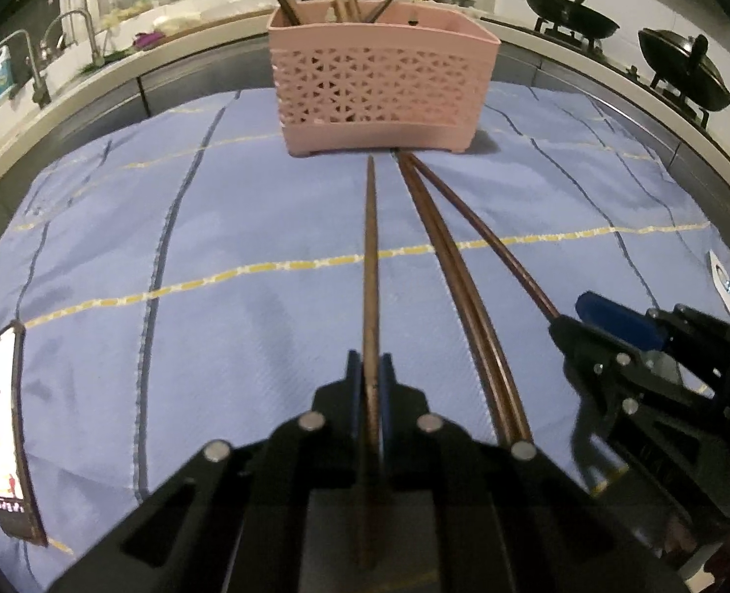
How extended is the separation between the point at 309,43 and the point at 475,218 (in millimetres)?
156

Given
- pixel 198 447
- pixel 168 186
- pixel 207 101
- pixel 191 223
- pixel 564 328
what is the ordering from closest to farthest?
pixel 198 447, pixel 564 328, pixel 191 223, pixel 168 186, pixel 207 101

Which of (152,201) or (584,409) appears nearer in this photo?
(584,409)

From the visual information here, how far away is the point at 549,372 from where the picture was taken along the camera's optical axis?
12.8cm

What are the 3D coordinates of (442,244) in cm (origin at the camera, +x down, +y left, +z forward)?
(-2.9, -4.3, 16.4)

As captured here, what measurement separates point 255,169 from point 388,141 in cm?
10.3

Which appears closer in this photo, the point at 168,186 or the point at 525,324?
the point at 525,324

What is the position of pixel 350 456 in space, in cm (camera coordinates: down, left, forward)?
(4.1, 0.4, 7.1)

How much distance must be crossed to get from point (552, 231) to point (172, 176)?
292 millimetres

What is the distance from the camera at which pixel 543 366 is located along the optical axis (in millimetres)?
130

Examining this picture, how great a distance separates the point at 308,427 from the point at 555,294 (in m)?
0.153

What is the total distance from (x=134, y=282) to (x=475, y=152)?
270 mm

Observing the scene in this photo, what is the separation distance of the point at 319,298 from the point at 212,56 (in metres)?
0.596

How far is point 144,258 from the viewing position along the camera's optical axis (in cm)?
15.0

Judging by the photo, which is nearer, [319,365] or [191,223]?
[319,365]

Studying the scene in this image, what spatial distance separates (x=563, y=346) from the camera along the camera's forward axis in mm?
128

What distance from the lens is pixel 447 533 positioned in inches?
1.74

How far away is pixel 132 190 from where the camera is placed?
0.187 m

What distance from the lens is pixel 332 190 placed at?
18.8 centimetres

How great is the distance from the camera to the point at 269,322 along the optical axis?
135 mm

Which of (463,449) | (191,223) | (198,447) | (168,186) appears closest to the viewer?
(463,449)

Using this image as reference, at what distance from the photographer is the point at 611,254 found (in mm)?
172

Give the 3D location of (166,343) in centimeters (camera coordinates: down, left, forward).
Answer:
(2.3, 9.7, 12.4)
